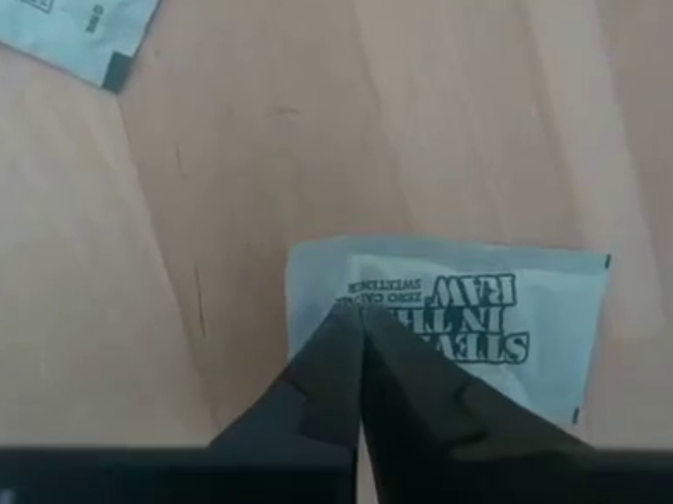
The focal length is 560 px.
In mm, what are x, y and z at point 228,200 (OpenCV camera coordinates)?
(-18, -8, 91)

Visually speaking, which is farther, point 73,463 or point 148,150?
point 148,150

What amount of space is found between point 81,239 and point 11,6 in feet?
0.124

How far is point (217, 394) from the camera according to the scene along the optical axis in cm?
9.5

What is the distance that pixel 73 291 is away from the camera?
0.089m

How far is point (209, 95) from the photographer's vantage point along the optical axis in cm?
8.8

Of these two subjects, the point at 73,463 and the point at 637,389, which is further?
the point at 637,389

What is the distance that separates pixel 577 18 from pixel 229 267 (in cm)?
7.1

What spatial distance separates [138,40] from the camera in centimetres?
8.5

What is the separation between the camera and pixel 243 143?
0.090m

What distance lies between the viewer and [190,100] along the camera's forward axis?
0.088m

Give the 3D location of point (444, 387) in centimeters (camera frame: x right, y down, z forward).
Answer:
(1.4, 1.8, 7.4)

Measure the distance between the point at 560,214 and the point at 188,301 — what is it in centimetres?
6.5

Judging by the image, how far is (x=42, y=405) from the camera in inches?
3.58

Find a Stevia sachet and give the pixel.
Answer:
(474,317)

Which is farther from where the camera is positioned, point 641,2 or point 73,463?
point 641,2

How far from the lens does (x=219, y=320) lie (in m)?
0.093
